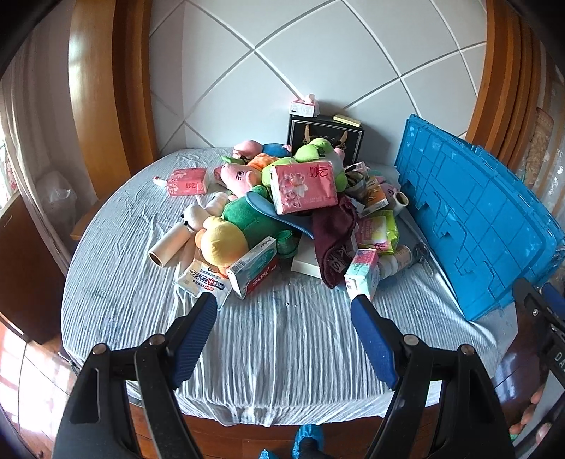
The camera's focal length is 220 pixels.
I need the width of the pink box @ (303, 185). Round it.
The pink box @ (303, 185): about 11 centimetres.

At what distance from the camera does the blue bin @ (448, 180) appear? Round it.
Maybe 41 centimetres.

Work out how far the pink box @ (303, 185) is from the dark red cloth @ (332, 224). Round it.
Looks like 9 centimetres.

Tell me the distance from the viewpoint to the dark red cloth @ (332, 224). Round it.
Roughly 39 centimetres.

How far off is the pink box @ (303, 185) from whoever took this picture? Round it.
36 centimetres from the camera.

